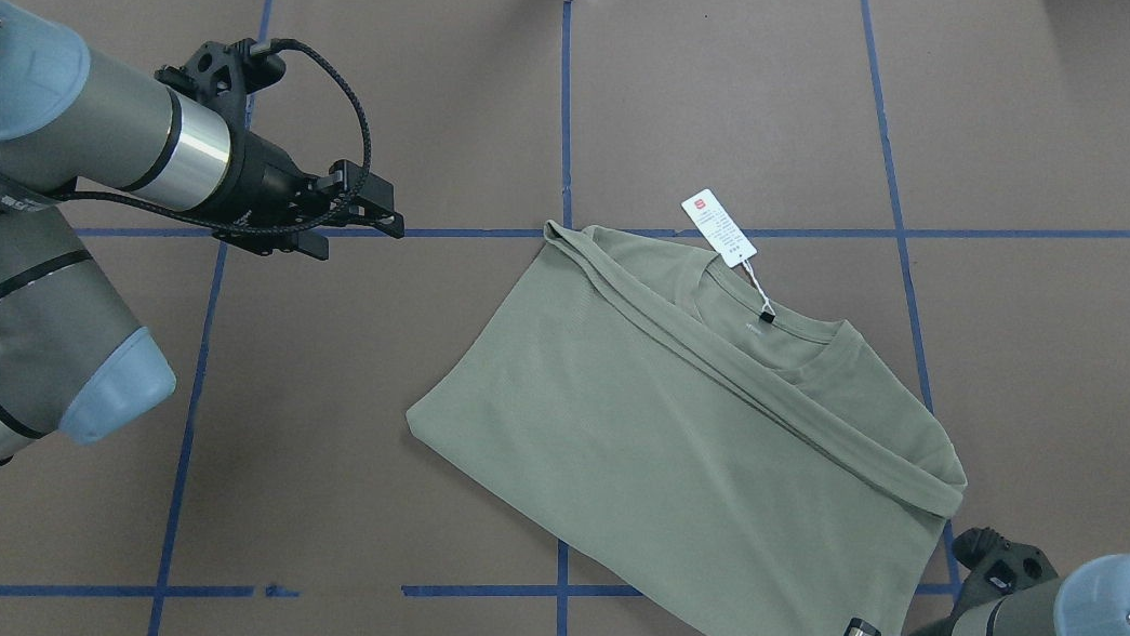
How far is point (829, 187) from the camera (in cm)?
92.7
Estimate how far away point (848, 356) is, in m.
0.84
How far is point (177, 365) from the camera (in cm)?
83.3
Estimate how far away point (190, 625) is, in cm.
74.0
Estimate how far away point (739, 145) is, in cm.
94.3
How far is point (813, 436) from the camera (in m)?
0.81
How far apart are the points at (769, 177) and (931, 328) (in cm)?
25.9
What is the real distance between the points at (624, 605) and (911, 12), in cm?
85.2
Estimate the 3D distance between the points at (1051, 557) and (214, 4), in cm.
120.8
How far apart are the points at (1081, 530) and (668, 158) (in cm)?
60.8
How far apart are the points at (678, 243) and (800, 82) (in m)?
0.29
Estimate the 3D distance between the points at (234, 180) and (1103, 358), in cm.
90.0
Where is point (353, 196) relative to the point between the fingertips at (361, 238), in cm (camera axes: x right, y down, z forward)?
2.6, -2.0, -11.0
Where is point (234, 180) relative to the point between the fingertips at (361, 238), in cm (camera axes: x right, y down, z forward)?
-3.9, -2.1, -16.7
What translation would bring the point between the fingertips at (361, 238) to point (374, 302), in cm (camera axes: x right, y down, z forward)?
-3.7, 5.3, 17.6
